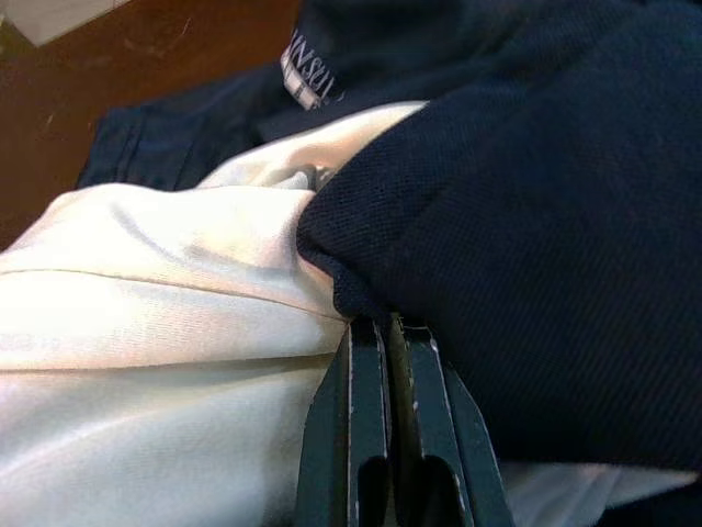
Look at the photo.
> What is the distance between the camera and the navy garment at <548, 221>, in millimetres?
84 millimetres
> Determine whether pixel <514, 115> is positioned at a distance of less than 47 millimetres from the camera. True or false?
false
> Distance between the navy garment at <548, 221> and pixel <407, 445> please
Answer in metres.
0.048 metres
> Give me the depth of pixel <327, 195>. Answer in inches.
4.3 inches
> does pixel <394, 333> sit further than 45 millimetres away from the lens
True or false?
true
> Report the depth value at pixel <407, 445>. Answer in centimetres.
7.0 centimetres
